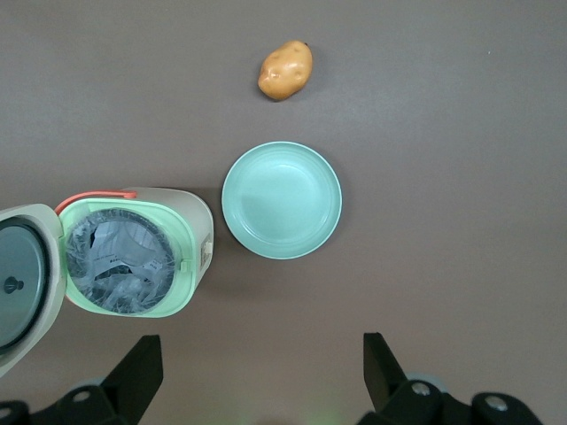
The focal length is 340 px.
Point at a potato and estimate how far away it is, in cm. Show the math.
Location: (286, 68)
Endpoints: (260, 88), (311, 53)
Apparent size = √((311 - 260)² + (88 - 53)²) = 62 px
Actual size ≈ 9.0 cm
Depth = focal length × actual size / apparent size = 340 × 9.0 / 62 = 49.4 cm
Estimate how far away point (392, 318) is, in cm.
64.0
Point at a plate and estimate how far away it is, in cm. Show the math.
Location: (282, 198)
Endpoints: (222, 200), (341, 200)
Apparent size = 341 - 222 = 119 px
Actual size ≈ 20.0 cm
Depth = focal length × actual size / apparent size = 340 × 20.0 / 119 = 57.1 cm
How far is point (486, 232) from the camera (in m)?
0.602
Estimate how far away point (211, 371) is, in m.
0.671
